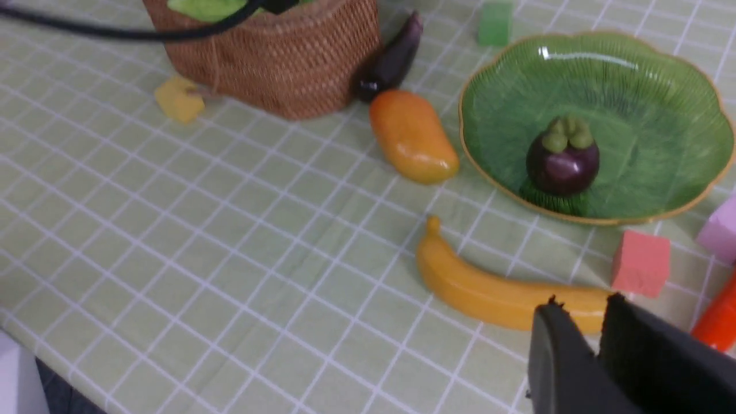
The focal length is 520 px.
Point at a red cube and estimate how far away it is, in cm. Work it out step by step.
Pixel: (642, 253)
Endpoints: (635, 293), (648, 234)
Size in pixels = sqrt((648 - 635)^2 + (293 - 234)^2) = 60 px
Physical size: about 5.0 cm
Distance = focal length * physical size / size in pixels = 520 * 5.0 / 60 = 43.3 cm
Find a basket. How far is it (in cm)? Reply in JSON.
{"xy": [284, 61], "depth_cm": 52.6}
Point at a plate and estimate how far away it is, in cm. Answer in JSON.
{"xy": [596, 76], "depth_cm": 57.4}
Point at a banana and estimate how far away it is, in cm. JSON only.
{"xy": [499, 301], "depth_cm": 41.5}
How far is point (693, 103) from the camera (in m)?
0.523
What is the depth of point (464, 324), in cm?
44.1
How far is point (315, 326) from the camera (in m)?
0.454
